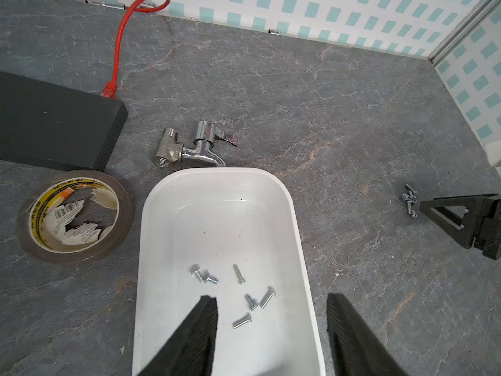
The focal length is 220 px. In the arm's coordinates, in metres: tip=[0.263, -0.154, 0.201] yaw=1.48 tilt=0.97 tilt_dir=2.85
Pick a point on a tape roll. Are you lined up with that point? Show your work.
Tape roll: at (42, 246)
Going straight down, the gripper lands at: (226, 305)
Error right in the image ≈ -0.189 m
Error up in the image ≈ 0.050 m
Image right, in the arm's axes = (cos(yaw), sin(yaw)) = (cos(1.48), sin(1.48)) = (0.091, 0.996)
Image up, in the arm's axes = (-sin(yaw), cos(yaw)) = (-0.996, 0.091)
Move = error right × image right + error up × image up = -0.189 × (0.091, 0.996) + 0.050 × (-0.996, 0.091) = (-0.067, -0.184) m
Goal = tip + move = (0.263, -0.154) + (-0.067, -0.184) = (0.196, -0.338) m
Distance to move = √((-0.067)² + (-0.184)²) = 0.196 m
Lined up (within 0.02 m)? 0.196 ≥ 0.02, so no
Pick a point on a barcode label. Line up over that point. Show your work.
Barcode label: at (62, 211)
Going straight down, the gripper lands at: (226, 305)
Error right in the image ≈ -0.192 m
Error up in the image ≈ 0.088 m
Image right, in the arm's axes = (cos(yaw), sin(yaw)) = (cos(1.48), sin(1.48)) = (0.091, 0.996)
Image up, in the arm's axes = (-sin(yaw), cos(yaw)) = (-0.996, 0.091)
Move = error right × image right + error up × image up = -0.192 × (0.091, 0.996) + 0.088 × (-0.996, 0.091) = (-0.105, -0.183) m
Goal = tip + move = (0.263, -0.154) + (-0.105, -0.183) = (0.158, -0.337) m
Distance to move = √((-0.105)² + (-0.183)²) = 0.211 m
Already lined up (within 0.02 m)? 0.211 ≥ 0.02, so no
